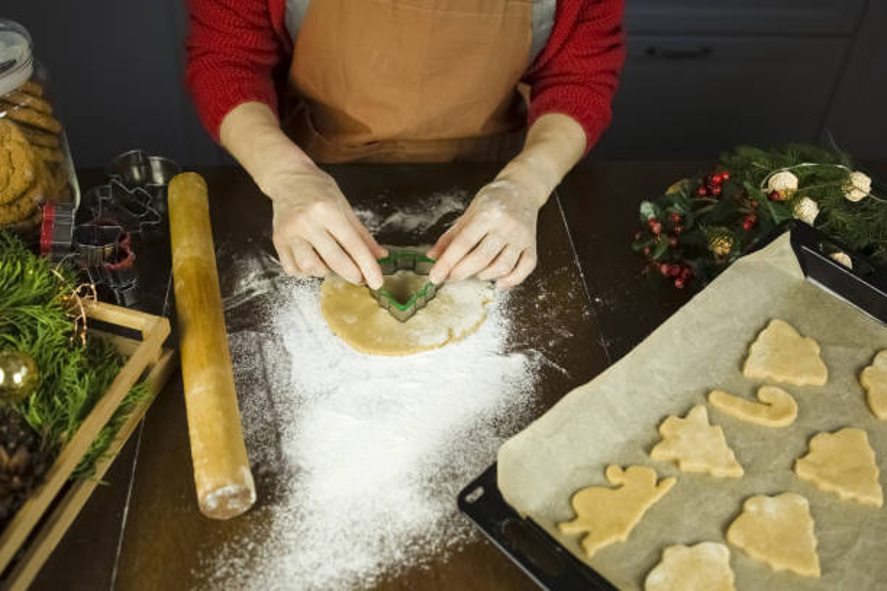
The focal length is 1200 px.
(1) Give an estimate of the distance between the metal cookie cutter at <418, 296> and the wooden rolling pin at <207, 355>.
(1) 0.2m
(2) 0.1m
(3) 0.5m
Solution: (1) 0.2m
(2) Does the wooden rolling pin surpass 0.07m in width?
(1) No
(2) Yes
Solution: (1) No
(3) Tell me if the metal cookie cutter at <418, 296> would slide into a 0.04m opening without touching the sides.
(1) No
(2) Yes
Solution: (1) No
